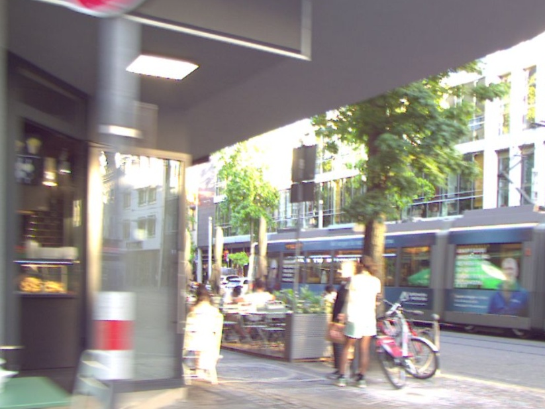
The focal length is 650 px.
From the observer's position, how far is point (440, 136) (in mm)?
9394

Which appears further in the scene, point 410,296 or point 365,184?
point 410,296

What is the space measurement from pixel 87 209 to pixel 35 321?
6184 millimetres

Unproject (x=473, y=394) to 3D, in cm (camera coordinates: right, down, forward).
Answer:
(257, 232, 817)

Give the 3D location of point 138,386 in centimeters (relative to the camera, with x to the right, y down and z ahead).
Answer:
(-133, 172, 625)

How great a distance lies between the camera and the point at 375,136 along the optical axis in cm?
982

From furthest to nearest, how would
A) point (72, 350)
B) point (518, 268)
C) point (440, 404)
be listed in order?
1. point (518, 268)
2. point (440, 404)
3. point (72, 350)

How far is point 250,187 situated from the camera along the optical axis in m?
43.9

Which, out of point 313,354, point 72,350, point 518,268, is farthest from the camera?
point 518,268

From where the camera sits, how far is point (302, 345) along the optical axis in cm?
1117

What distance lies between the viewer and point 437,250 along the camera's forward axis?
20.0 meters

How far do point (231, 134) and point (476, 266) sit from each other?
10.6 m

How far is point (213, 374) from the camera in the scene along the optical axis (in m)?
8.54

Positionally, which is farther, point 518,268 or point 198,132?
point 518,268

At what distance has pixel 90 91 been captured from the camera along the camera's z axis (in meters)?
2.28

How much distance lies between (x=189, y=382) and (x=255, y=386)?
2.70 ft

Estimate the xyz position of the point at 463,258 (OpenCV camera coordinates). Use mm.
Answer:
(5561, 1540, 19055)

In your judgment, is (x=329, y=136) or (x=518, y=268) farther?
(x=518, y=268)

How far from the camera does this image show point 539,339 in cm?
1612

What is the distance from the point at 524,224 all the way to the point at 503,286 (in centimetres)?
169

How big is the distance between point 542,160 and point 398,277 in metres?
12.3

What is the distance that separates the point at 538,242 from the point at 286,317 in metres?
8.96

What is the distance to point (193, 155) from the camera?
41.5ft
